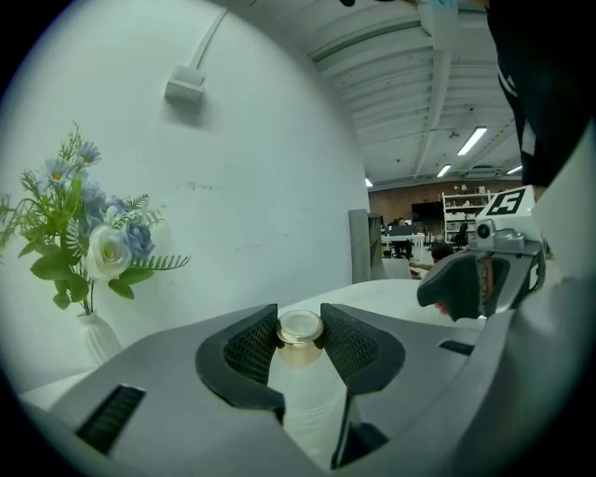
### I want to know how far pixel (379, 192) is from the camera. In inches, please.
Close to 161.9 inches.

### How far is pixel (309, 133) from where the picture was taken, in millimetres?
631 millimetres, roughly.

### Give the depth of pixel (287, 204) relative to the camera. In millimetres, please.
481 millimetres, roughly.

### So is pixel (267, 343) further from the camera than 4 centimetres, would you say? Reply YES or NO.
YES

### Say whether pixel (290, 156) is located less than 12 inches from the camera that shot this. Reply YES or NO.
NO

